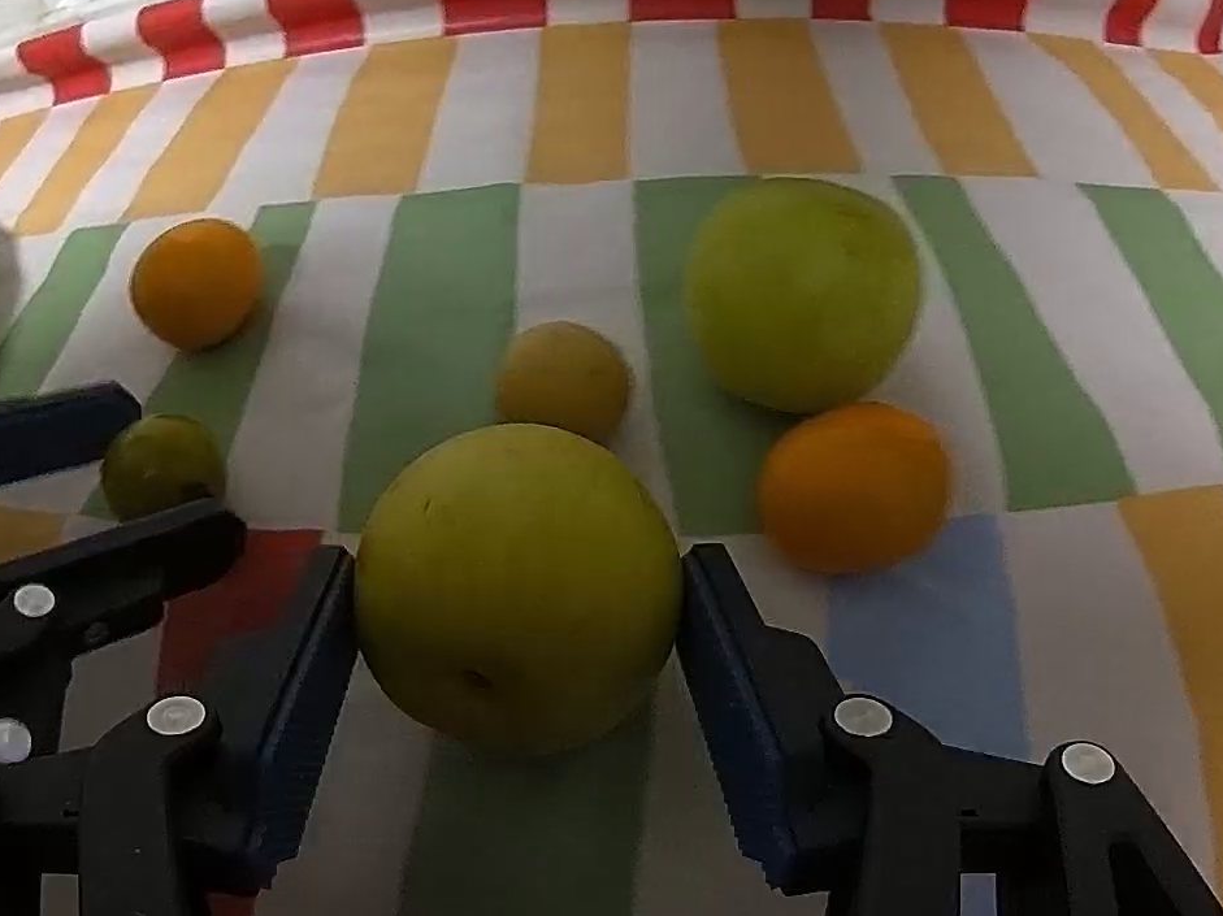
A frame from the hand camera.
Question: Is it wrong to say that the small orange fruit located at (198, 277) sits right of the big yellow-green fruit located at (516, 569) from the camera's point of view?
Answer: yes

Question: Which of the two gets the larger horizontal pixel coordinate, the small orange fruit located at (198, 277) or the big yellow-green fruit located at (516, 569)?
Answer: the big yellow-green fruit

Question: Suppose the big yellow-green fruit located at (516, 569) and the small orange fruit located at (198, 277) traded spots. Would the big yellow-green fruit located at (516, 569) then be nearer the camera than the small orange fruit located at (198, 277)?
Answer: no

